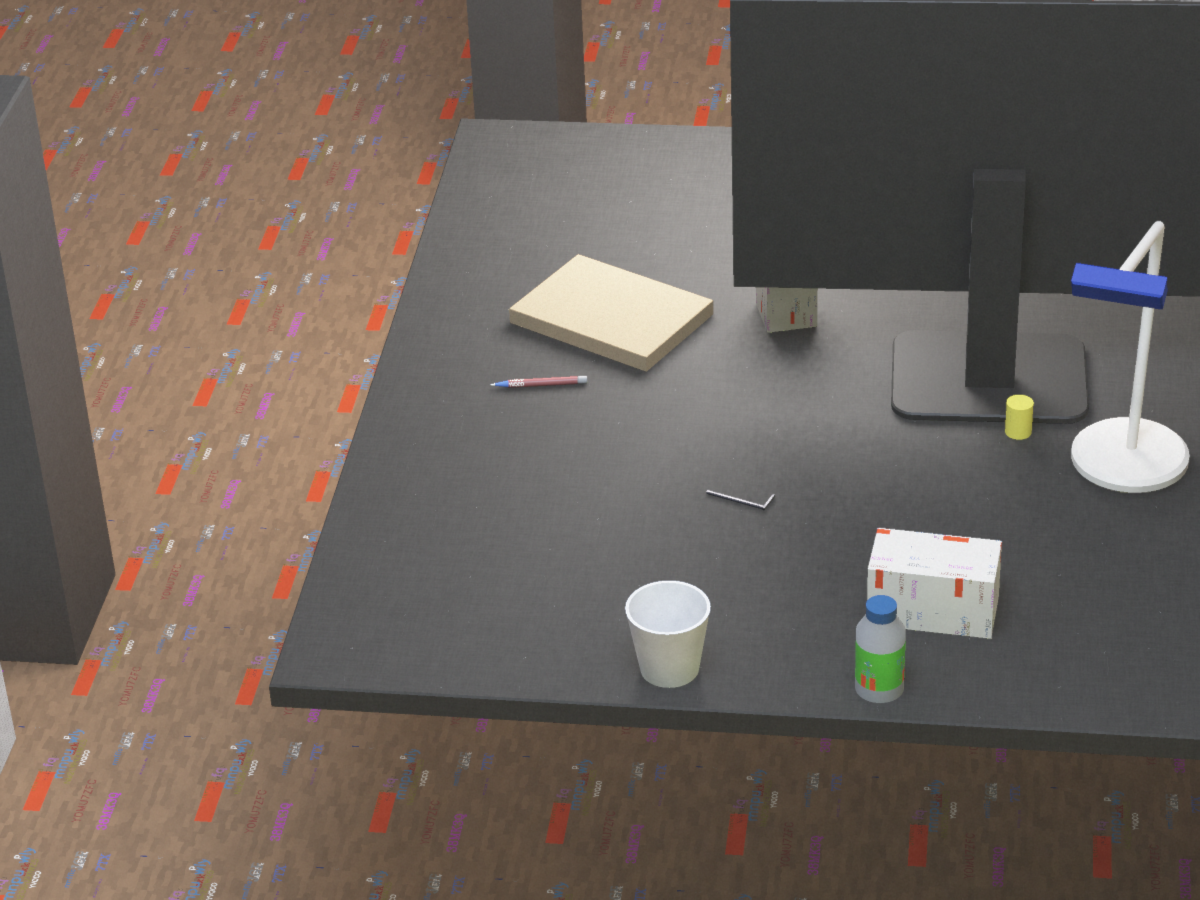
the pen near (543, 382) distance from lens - 10.9 ft.
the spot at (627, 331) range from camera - 11.0 ft.
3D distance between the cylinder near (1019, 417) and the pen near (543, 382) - 1.8 ft.
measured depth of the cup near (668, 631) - 9.6 ft.
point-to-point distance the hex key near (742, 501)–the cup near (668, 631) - 0.8 ft.
